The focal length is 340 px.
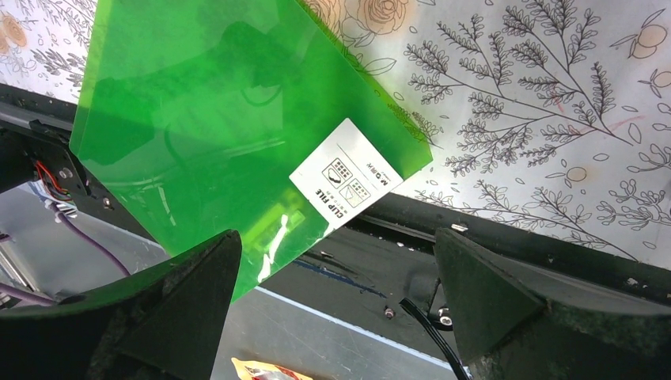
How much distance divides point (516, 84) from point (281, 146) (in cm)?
15.7

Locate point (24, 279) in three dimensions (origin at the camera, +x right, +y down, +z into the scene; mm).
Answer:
(-727, 198, 782)

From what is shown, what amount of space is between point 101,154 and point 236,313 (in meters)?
0.24

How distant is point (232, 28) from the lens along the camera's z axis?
222mm

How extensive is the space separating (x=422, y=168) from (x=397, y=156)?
17 millimetres

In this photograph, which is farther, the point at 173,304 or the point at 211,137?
the point at 211,137

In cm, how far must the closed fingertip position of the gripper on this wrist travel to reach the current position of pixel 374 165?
7.9

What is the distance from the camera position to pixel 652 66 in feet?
0.49

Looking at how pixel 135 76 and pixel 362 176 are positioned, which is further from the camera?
pixel 135 76

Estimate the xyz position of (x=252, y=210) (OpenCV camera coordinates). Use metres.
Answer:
(-0.075, 0.014, 0.297)

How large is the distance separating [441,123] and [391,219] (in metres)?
0.10

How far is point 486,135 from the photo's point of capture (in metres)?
0.19

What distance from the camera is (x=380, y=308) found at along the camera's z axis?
304 millimetres

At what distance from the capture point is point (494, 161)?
199 mm

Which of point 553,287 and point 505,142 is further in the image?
point 505,142

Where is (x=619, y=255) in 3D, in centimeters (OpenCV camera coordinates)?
(16.4, 3.6, 19.8)

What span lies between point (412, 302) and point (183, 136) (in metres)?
0.24

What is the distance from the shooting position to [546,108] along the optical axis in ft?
0.57

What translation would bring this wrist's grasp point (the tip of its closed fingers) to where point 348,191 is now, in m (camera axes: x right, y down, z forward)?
(0.007, -0.020, 0.084)

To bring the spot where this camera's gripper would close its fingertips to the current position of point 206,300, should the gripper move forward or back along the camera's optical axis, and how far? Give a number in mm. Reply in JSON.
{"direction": "back", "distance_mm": 38}

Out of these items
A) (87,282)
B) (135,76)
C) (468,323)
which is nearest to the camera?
(468,323)

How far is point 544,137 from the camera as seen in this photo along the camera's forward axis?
0.18m

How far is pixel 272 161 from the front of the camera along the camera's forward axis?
0.864ft

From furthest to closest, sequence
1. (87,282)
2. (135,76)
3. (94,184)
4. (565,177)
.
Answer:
(87,282) → (94,184) → (135,76) → (565,177)

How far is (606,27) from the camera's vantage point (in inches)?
5.86

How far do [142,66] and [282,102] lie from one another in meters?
0.13

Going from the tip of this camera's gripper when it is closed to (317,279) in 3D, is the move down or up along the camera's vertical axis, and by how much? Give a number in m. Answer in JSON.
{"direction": "down", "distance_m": 0.062}
